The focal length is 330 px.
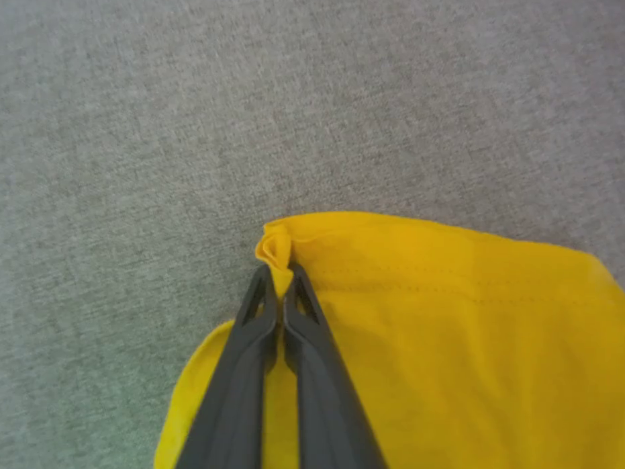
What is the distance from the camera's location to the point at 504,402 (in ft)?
0.34

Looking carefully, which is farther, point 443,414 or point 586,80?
point 586,80

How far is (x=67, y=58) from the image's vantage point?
10.4cm

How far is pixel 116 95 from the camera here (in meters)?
0.10

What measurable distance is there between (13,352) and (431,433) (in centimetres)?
12.7

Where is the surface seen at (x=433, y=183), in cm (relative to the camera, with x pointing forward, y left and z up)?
(11.1, -3.9, 1.7)

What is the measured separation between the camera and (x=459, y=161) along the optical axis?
0.11 meters

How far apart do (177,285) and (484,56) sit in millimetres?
131

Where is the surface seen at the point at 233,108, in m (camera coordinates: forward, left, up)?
(0.107, 0.026, 0.042)

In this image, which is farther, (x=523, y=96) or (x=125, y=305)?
(x=523, y=96)

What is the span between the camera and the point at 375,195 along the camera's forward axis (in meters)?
0.11

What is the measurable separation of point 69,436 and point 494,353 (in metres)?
0.13

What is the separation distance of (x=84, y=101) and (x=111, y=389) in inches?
3.62

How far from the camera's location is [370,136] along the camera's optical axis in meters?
0.11

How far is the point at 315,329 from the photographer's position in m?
0.07

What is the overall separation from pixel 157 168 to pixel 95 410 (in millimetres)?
75

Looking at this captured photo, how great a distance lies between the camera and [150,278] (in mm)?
99

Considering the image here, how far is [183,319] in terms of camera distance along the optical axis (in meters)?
0.10

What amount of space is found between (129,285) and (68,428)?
0.04 meters

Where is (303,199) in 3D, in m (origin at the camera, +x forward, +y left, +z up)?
(0.106, 0.003, 0.011)
